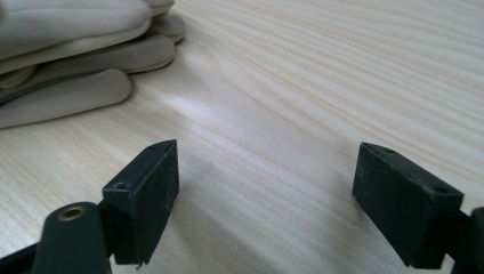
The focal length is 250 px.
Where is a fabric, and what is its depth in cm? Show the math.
Position in the image: (81, 94)
Edge pixels: (59, 82), (67, 114)
Span in pixels = √((67 - 59)² + (114 - 82)²) = 33 px
Real span ≈ 1.6 cm
Depth = focal length · real span / span in pixels = 250 · 1.6 / 33 = 12.1 cm
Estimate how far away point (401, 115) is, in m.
0.127
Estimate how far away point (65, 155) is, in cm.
11.3
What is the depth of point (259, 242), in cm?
9.6
